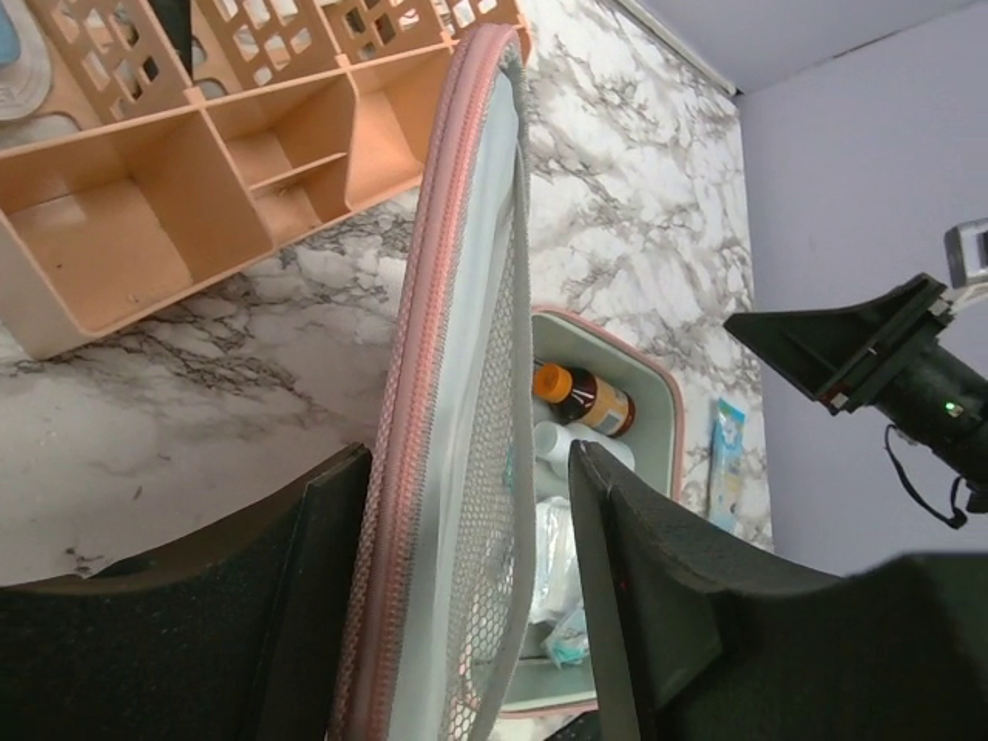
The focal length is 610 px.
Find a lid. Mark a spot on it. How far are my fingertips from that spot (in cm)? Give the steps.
Where the fingertips would meet: at (470, 454), depth ≈ 14.9 cm
Lid: at (553, 382), depth ≈ 46.7 cm
Ahead = object depth − fingertip depth = 46.7 − 14.9 = 31.8 cm
Right of the fingertips ≈ 4.9 cm
Down from the fingertips ≈ -1.6 cm
Total distance = √(ahead² + right² + down²) = √(31.8² + 4.9² + (-1.6)²) = 32.2 cm
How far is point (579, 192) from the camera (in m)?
0.58
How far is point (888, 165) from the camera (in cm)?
81.5
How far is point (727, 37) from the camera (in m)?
0.80
